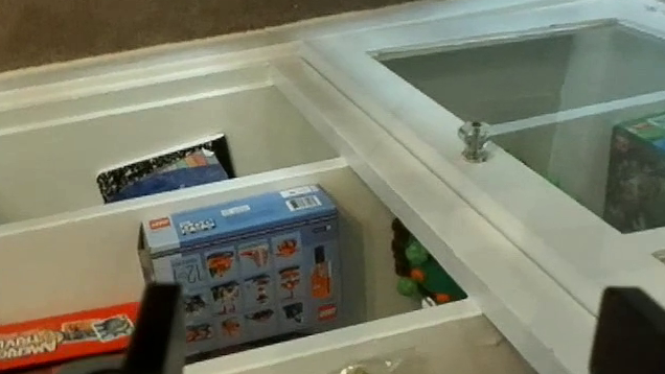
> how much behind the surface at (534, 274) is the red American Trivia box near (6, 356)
5.8 in.
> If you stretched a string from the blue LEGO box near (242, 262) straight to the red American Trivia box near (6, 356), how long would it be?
9.8 in.
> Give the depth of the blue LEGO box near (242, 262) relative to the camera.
29.5 in.
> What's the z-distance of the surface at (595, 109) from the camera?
35.2 in.
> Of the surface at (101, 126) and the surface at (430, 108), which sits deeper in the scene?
The surface at (101, 126).
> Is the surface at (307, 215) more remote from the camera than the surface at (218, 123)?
Nope.
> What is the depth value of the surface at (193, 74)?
39.8 in.
